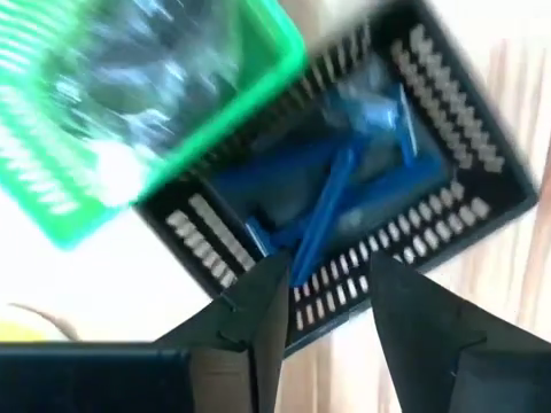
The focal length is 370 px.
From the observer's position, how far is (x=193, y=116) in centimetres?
15.7

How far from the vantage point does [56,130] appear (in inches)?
7.93

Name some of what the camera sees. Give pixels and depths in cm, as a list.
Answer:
- black basket (449, 212): 18.2 cm

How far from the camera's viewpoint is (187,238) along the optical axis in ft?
0.62

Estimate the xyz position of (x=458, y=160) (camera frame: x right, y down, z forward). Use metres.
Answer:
(0.098, -0.025, 0.193)

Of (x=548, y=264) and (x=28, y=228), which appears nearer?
(x=548, y=264)

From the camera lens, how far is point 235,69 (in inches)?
6.08

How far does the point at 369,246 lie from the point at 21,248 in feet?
0.71

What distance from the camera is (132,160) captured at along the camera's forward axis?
0.543 feet

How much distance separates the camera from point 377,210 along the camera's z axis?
214 mm

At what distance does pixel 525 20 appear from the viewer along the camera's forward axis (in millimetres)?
181

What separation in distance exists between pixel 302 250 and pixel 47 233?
0.13m

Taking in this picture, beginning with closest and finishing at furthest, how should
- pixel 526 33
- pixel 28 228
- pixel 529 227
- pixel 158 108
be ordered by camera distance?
pixel 158 108 → pixel 526 33 → pixel 529 227 → pixel 28 228

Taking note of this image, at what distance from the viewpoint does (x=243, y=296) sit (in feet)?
0.25

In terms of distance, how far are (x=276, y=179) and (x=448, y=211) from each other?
0.10 meters

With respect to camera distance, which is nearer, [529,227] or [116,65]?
[116,65]

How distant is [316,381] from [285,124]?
17.5 centimetres

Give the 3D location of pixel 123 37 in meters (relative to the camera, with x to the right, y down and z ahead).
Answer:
(-0.063, -0.071, 0.159)
